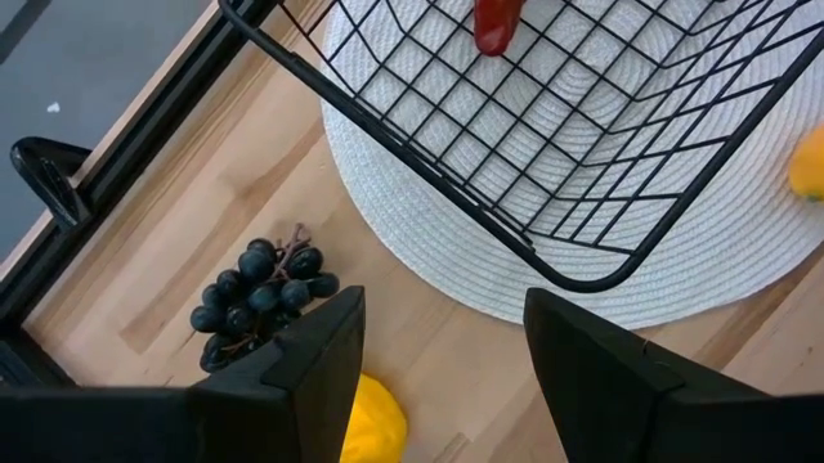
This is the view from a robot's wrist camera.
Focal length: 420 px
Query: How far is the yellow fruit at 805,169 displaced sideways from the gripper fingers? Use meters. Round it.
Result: For the yellow fruit at 805,169: 0.22 m to the right.
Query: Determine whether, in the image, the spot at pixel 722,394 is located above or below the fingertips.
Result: In the image, the spot at pixel 722,394 is below the fingertips.
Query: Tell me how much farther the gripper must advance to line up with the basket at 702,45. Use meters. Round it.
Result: Still 0.21 m.
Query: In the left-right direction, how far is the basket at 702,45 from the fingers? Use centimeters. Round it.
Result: About 18 cm to the right.
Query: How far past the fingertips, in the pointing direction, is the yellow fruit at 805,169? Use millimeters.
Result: 151 mm.
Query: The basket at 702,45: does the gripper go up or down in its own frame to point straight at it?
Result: In gripper coordinates, the vertical direction toward the basket at 702,45 is up.
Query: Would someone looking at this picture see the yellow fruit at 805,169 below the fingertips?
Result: No.
